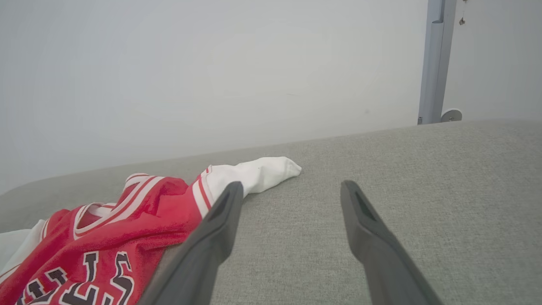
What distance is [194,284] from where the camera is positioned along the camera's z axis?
0.217 feet

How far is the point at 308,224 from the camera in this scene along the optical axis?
22.7 cm

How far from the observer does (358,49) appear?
0.421 m

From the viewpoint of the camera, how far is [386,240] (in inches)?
2.92

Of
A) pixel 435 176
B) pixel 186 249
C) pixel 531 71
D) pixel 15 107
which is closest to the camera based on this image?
pixel 186 249

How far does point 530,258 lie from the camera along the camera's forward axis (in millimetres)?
155

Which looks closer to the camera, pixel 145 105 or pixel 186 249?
pixel 186 249

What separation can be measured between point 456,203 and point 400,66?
0.311m

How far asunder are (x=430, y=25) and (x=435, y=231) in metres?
0.430

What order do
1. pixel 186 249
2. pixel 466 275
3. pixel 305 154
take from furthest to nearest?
pixel 305 154 → pixel 466 275 → pixel 186 249

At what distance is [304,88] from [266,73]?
81 millimetres

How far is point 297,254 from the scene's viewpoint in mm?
206

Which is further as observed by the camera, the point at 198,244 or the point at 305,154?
the point at 305,154

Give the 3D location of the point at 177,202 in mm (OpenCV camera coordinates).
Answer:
(-99, 53, 261)

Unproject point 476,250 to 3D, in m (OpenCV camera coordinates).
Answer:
(0.155, 0.074, 0.170)

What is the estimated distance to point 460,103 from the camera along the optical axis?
50.8 centimetres

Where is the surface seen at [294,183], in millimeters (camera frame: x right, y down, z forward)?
(28, 36, 281)

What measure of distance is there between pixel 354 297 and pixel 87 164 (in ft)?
2.489

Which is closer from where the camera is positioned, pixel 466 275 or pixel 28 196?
pixel 466 275

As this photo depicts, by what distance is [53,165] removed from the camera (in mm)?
702

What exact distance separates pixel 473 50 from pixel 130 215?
0.639m

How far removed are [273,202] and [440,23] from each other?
0.473 m

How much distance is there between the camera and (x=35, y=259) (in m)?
0.241
